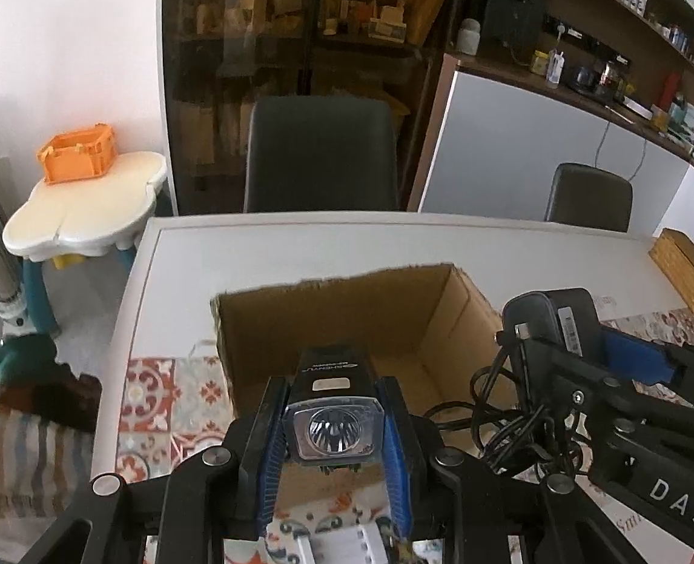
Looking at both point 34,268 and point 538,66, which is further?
point 538,66

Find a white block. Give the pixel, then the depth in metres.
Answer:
[346,551], 0.278 metres

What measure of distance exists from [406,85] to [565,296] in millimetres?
1234

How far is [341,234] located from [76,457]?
0.54 m

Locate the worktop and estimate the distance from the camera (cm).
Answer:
(276, 245), 58.7 cm

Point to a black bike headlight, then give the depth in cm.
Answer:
(333, 415), 9.8 cm

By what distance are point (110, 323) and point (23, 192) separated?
0.86 metres

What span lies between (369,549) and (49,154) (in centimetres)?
152.3

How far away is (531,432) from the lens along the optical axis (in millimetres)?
127

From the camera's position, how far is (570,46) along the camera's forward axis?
4.003 feet

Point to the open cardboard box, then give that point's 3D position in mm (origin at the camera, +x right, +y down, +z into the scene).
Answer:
(415, 318), at (75, 39, 400)

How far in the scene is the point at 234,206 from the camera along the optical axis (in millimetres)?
1325

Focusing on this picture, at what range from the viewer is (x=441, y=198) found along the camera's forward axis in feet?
4.08

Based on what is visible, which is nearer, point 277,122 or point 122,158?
point 277,122

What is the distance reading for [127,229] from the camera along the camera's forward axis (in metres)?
0.97

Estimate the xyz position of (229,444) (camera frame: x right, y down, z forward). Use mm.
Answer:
(-29, 41, 84)

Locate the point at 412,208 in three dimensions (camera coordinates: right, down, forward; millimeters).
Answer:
(240, -270, 1327)

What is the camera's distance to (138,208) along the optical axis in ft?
3.36

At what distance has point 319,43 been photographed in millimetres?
976

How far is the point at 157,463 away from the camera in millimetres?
313

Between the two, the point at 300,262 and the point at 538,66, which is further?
the point at 538,66
